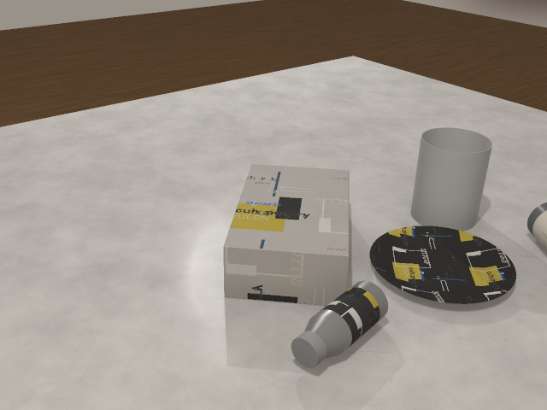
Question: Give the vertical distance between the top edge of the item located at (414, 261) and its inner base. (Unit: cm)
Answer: 1

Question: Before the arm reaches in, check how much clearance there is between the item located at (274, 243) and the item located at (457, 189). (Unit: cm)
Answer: 9

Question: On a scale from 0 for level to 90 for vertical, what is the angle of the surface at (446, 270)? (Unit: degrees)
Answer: 0

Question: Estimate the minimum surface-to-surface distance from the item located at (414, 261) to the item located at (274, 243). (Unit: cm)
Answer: 3

